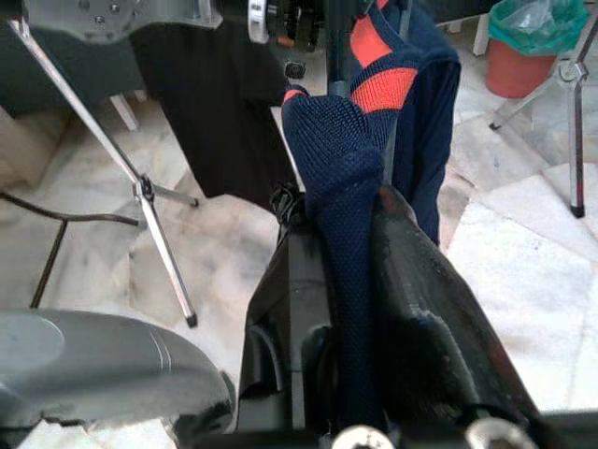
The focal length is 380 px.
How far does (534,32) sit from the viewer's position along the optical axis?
3.572ft

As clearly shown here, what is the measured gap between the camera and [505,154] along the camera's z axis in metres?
1.123

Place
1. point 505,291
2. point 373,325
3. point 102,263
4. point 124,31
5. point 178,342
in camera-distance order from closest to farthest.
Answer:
point 373,325 → point 124,31 → point 178,342 → point 505,291 → point 102,263

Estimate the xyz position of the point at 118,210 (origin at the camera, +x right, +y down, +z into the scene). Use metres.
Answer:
(-0.620, -0.036, 1.264)

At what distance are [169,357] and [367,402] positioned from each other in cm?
34.1

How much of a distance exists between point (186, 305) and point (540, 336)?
81.3 cm

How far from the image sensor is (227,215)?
1153 millimetres

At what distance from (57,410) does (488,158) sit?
1178 millimetres

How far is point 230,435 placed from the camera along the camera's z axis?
0.057 metres

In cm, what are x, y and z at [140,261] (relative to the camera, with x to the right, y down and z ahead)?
(-47.9, 11.9, 111.4)

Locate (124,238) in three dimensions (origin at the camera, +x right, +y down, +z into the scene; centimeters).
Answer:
(-56.0, 5.3, 118.6)

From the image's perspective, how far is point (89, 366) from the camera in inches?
11.03

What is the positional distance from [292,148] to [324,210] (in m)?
0.017

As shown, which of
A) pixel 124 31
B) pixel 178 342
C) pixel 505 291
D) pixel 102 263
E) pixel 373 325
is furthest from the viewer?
pixel 102 263

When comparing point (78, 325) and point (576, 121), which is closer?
point (78, 325)

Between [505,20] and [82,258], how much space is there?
153.1 centimetres

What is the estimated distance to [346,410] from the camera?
62 mm

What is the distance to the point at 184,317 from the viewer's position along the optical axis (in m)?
0.975

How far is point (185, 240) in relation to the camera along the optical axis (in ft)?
3.674

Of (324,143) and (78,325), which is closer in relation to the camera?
(324,143)

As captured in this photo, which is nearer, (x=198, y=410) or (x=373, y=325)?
(x=373, y=325)

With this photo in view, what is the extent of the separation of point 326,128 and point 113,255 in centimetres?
122.7

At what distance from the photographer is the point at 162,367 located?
34.4 centimetres
